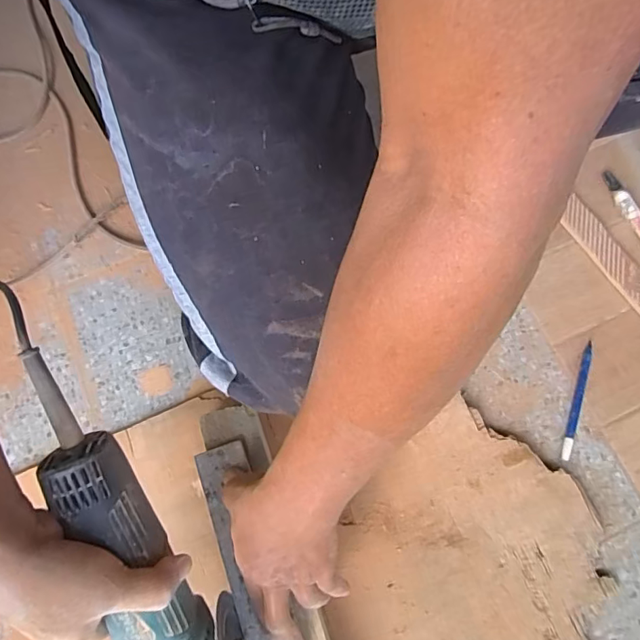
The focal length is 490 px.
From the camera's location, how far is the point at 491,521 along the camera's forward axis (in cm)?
50.9

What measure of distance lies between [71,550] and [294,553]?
15.1 cm

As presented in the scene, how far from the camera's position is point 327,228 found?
0.30 metres

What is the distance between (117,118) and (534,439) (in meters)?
0.51

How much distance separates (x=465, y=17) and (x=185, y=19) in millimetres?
245

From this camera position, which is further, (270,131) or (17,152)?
(17,152)

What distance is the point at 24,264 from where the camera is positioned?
1.929 feet

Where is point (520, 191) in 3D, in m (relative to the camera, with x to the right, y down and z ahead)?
(0.064, -0.041, 0.157)

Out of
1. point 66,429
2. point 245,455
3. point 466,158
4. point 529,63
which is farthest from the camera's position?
point 245,455

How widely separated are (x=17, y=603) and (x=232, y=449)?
217 mm

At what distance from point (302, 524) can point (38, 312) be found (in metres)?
0.43

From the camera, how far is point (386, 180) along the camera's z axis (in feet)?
0.67

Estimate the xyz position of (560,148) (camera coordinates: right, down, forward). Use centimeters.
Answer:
(7.4, -5.3, 15.1)

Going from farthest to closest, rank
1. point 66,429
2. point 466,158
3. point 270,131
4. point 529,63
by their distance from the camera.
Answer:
1. point 66,429
2. point 270,131
3. point 466,158
4. point 529,63

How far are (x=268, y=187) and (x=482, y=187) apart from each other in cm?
16.8

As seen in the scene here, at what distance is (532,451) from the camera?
1.720 ft

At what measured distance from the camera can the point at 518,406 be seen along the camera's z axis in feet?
1.79

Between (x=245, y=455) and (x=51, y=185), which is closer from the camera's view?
(x=245, y=455)

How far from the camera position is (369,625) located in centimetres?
48.3

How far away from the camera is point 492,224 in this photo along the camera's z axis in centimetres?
16.4

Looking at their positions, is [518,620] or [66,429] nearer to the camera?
[66,429]

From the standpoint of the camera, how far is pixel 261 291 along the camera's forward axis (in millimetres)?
310

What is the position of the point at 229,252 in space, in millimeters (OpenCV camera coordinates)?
(-58, -43, 312)
